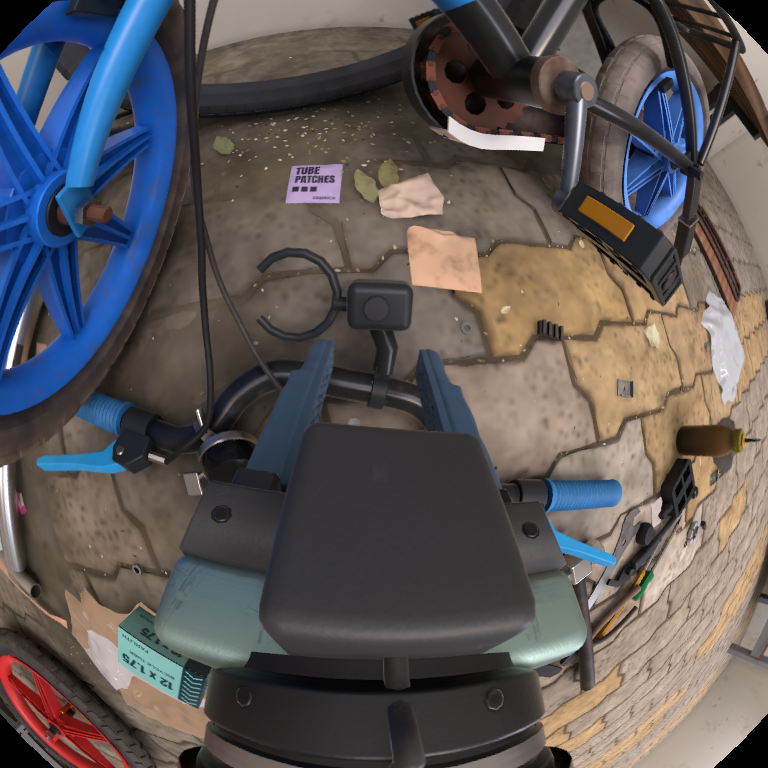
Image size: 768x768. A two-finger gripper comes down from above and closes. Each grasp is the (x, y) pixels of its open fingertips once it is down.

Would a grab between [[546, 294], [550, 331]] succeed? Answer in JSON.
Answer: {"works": false, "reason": "finger_hits_object"}

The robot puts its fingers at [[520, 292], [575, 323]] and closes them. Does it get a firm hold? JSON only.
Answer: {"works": false, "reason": "misses"}

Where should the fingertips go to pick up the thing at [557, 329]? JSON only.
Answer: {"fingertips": [[547, 349], [548, 313]]}

